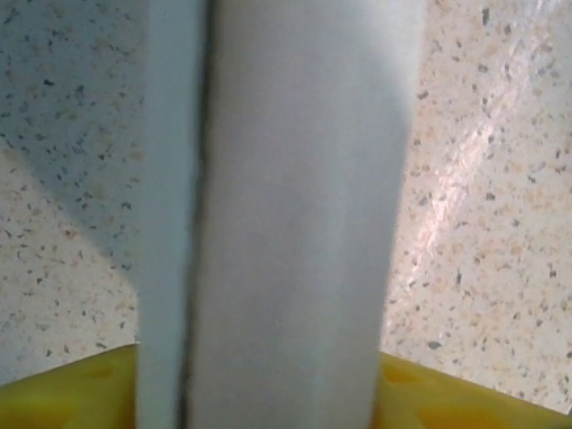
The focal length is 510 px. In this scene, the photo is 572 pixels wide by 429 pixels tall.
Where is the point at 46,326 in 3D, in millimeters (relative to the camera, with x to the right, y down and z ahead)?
(-96, 45, 198)

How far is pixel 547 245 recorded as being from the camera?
0.202 metres

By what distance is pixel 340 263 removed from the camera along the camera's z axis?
5.7 centimetres

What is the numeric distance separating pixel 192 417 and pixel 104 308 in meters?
0.150

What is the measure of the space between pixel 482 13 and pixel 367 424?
15.7cm

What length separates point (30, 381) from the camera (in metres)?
0.074

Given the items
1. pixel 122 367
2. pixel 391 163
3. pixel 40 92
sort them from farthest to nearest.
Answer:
1. pixel 40 92
2. pixel 122 367
3. pixel 391 163

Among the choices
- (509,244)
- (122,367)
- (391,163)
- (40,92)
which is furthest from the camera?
(509,244)

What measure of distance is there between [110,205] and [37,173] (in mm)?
30

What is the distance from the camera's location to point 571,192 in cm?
19.7

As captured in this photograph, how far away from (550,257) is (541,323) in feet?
0.088

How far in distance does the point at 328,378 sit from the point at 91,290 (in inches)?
6.14

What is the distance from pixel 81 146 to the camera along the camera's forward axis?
0.182 m

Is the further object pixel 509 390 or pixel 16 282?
pixel 509 390

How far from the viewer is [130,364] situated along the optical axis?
3.16 inches

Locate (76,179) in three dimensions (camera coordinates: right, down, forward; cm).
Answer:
(-7.8, -1.3, 18.5)

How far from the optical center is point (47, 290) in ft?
0.638

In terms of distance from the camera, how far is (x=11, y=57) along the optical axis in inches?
6.80

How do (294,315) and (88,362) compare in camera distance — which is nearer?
(294,315)

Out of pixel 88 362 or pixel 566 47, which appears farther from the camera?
pixel 566 47

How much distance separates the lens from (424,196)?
0.638 feet

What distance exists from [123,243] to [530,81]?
160mm

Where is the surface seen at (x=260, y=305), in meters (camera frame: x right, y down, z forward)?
(-0.003, 0.010, 0.057)
